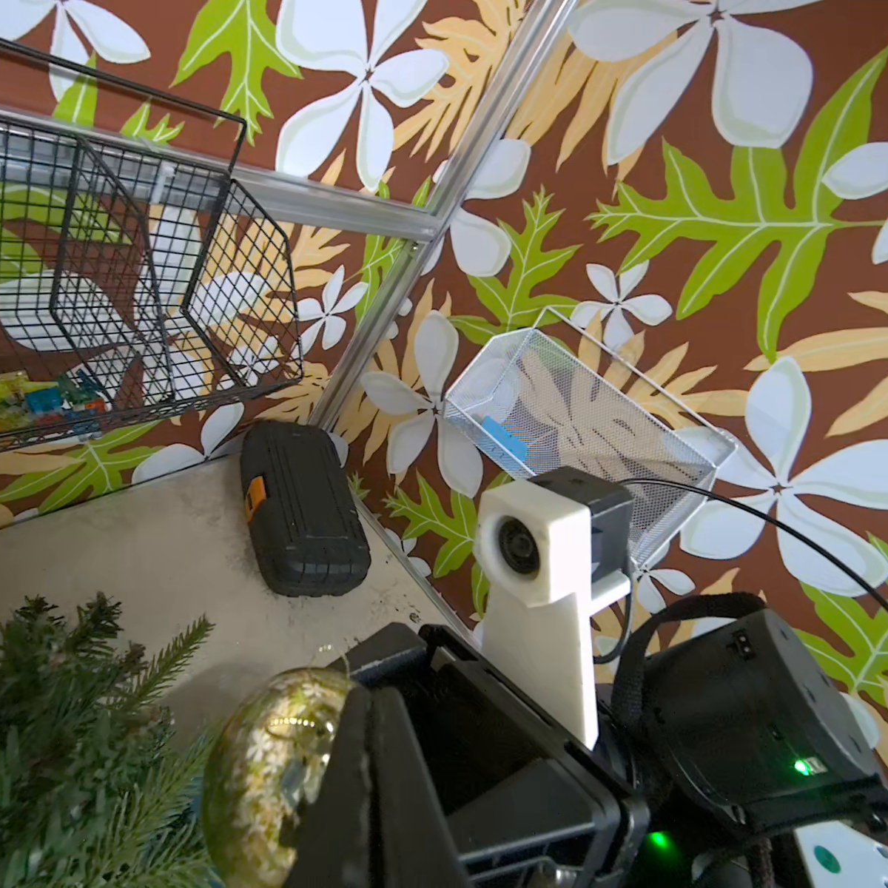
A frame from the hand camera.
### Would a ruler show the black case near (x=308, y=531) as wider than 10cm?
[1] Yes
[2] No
[1]

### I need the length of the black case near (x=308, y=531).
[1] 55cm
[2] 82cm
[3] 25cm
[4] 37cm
[3]

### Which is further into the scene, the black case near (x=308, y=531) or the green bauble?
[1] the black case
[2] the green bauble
[1]

